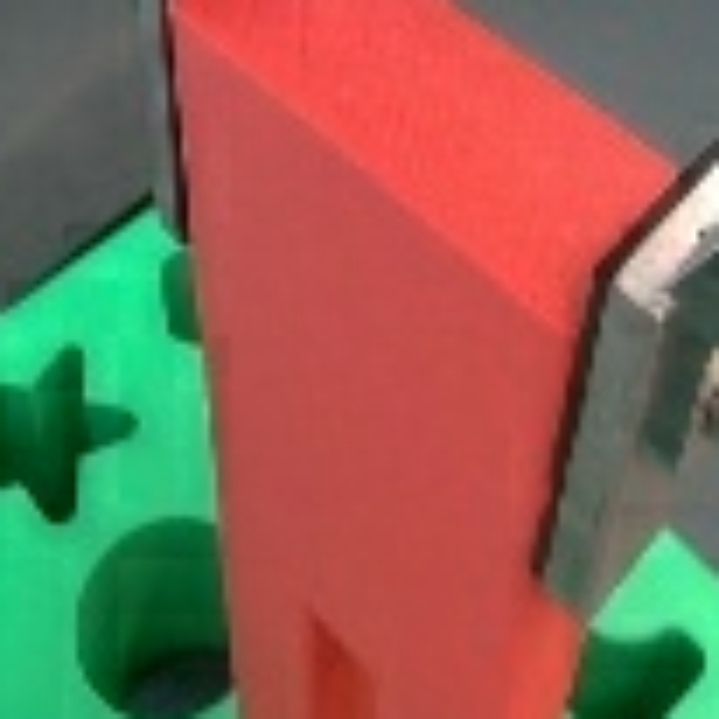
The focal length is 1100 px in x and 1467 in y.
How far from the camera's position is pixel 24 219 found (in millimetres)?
440

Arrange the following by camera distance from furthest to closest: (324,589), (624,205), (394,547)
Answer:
(324,589), (394,547), (624,205)

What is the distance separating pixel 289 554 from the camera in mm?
180

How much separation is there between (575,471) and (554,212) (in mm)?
21

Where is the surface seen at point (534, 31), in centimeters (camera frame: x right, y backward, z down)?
(8.3, -54.5, -11.5)

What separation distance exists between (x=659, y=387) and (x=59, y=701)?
0.696ft

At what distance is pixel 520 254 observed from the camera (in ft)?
0.389

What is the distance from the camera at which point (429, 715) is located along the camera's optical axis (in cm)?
16.9

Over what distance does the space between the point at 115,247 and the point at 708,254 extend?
30.1 cm

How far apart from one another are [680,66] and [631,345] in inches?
17.61

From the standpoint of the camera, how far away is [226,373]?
16.8 cm

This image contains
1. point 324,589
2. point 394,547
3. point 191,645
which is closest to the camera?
point 394,547

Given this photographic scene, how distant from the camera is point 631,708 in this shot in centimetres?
31.7

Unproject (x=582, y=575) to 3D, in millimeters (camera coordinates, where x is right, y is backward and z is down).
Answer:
(26, -129, 19)

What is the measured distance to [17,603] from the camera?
299 millimetres

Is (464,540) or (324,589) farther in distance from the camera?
(324,589)

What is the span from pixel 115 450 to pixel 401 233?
0.222 metres

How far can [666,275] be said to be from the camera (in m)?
0.109

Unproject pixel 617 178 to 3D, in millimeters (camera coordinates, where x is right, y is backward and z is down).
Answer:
(28, -124, -14)

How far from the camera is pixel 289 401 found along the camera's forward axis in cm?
15.8

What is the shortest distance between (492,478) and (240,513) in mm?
66

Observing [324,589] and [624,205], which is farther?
[324,589]
